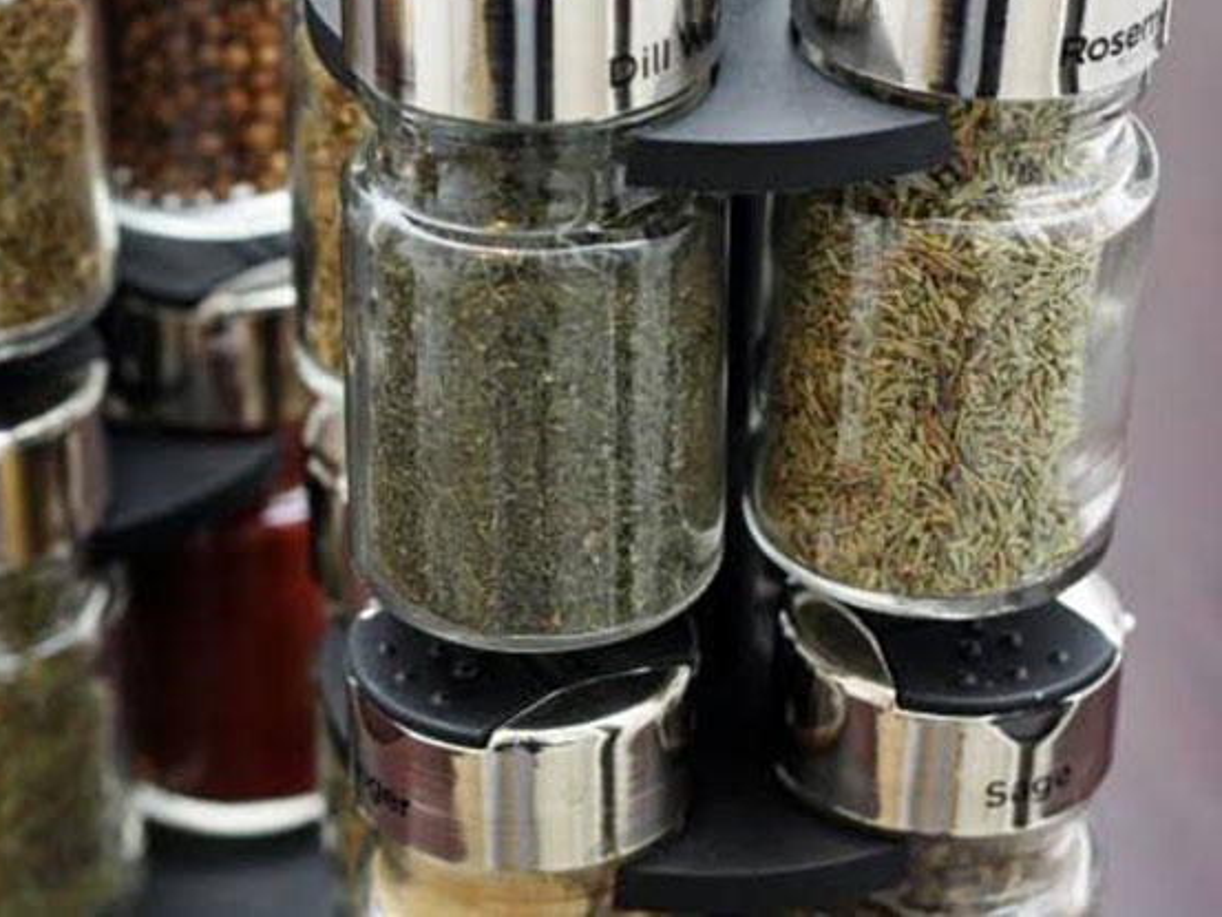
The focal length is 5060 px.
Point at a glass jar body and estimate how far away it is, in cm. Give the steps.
Position in the image: (531, 385)
Endpoints: (496, 129), (566, 646)
Size in the image = sqrt((566 - 496)**2 + (646 - 129)**2) = 522 px
Actual size ~ 6.3 cm
Distance from the camera = focal length * actual size / size in the image = 5060 * 6.3 / 522 = 61.1 cm
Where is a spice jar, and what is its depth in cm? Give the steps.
Position in the image: (219, 566)
Endpoints: (193, 244), (233, 831)
Size in the image = sqrt((233 - 193)**2 + (831 - 244)**2) = 588 px
Actual size ~ 9.3 cm
Distance from the camera = focal length * actual size / size in the image = 5060 * 9.3 / 588 = 80.0 cm
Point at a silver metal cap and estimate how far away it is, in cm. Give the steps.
Position in the image: (953, 712)
Endpoints: (789, 725), (1117, 703)
Size in the image = sqrt((1117 - 789)**2 + (725 - 703)**2) = 329 px
Actual size ~ 4.2 cm
Distance from the camera = focal length * actual size / size in the image = 5060 * 4.2 / 329 = 64.6 cm
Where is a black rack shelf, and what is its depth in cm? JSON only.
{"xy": [741, 109], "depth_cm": 60.1}
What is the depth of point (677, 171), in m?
0.594
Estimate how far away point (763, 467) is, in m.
0.634
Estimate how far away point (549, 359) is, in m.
0.602
